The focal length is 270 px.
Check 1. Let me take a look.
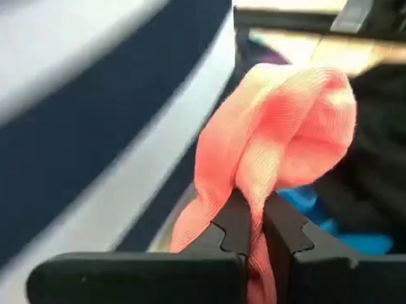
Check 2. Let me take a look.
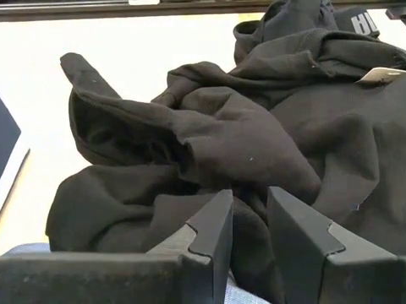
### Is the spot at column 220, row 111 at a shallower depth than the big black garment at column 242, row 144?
no

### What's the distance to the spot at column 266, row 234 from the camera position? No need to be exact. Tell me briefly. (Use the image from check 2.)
13cm from the camera.

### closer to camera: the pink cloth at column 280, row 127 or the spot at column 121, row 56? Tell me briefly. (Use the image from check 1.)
The pink cloth at column 280, row 127 sits closer.

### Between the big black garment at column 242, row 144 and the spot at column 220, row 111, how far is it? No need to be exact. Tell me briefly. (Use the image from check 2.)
Roughly 6cm in a straight line.

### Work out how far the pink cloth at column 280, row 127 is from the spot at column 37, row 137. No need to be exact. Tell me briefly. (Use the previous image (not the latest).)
The distance is about 11cm.

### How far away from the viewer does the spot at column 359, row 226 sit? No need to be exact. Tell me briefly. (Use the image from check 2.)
Estimated at 14cm.

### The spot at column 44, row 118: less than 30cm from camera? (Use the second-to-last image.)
yes

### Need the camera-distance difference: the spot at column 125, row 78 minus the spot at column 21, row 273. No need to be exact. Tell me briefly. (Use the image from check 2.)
Depth difference is 34cm.

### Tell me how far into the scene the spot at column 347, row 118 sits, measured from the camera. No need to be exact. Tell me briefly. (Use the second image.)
The depth is 16cm.

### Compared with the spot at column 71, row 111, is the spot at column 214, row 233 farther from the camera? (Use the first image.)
no

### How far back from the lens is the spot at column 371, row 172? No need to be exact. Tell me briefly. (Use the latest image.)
Somewhere near 14cm.

